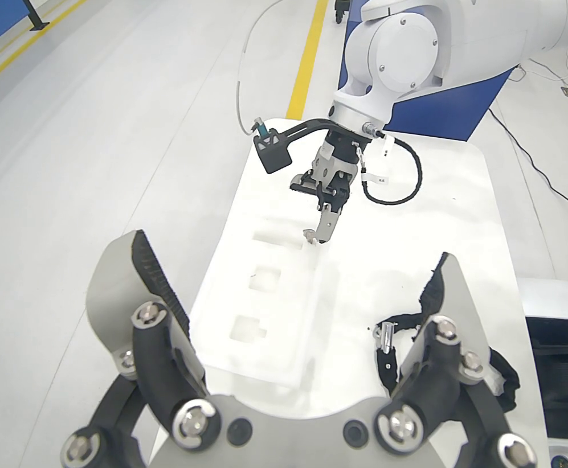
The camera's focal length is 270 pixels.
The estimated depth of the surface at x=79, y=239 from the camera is 1266 millimeters.
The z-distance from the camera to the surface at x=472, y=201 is 599 millimeters.
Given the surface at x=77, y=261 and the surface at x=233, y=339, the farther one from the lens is the surface at x=77, y=261.
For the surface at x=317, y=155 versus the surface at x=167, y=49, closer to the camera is the surface at x=317, y=155.
